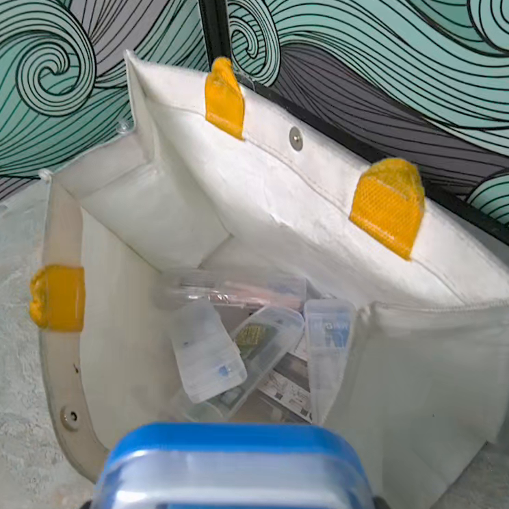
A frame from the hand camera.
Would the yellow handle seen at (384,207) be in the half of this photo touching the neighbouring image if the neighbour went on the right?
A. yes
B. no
A.
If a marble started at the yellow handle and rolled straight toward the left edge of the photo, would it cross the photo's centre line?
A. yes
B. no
A.
